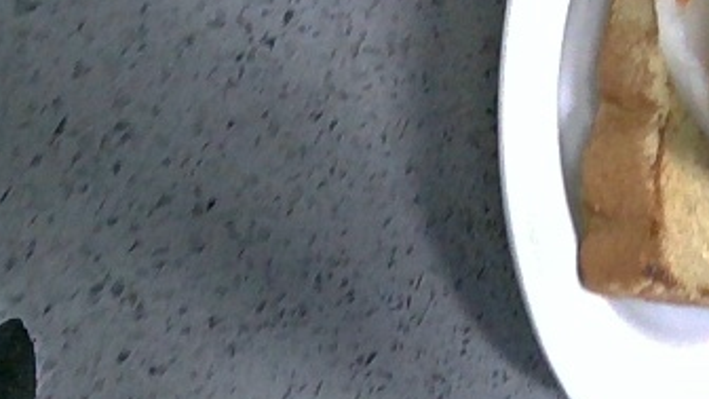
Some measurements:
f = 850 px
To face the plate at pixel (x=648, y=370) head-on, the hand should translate 72 mm right and 66 mm down.
